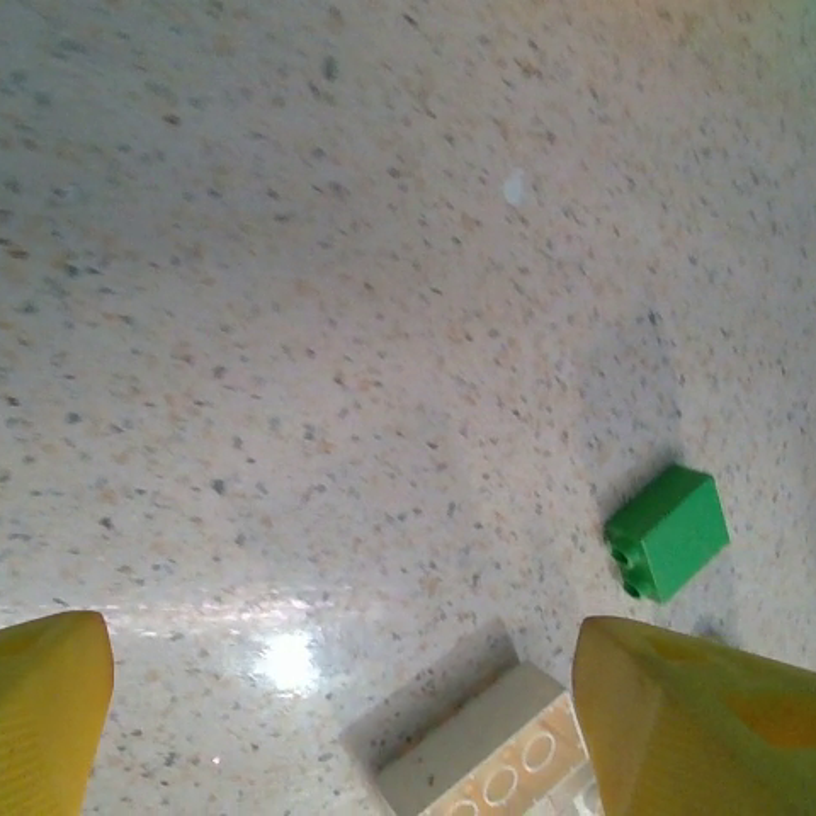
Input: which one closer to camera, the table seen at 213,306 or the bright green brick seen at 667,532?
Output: the table
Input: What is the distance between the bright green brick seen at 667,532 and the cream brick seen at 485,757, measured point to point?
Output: approximately 96 mm
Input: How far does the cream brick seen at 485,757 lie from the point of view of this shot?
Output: approximately 193 mm
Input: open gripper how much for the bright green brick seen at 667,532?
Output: approximately 44 mm
